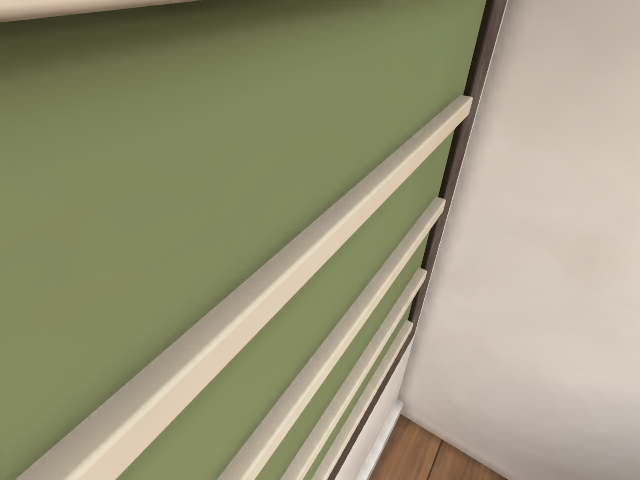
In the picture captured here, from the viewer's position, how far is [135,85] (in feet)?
0.238

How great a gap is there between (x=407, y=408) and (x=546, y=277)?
88.0 cm

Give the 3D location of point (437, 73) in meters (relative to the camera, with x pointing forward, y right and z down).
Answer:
(0.231, 0.078, -0.111)

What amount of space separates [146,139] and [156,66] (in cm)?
1.6

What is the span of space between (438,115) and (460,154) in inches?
4.91

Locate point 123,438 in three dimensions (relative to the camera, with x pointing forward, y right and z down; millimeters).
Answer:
(90, -51, 52)

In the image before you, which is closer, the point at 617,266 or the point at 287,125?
the point at 287,125

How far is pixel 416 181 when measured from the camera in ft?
0.926

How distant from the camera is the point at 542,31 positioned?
22.18 inches

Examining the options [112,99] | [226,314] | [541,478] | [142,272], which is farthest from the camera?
[541,478]

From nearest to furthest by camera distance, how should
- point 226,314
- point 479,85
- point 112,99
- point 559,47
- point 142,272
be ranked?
point 112,99 < point 142,272 < point 226,314 < point 479,85 < point 559,47

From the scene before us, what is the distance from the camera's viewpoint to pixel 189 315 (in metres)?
0.111

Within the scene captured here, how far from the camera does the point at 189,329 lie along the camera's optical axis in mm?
114

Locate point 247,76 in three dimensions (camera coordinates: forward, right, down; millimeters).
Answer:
(97, -20, -45)

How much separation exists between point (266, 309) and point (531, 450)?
1.376m

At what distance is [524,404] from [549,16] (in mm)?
996

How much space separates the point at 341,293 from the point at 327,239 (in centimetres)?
8.2

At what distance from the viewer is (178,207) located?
9.3 cm

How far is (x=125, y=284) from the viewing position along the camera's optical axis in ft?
0.287

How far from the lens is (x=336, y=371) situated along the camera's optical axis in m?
0.283

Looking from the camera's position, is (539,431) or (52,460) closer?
(52,460)

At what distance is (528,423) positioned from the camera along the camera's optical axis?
1061 millimetres

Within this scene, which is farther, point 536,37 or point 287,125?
point 536,37
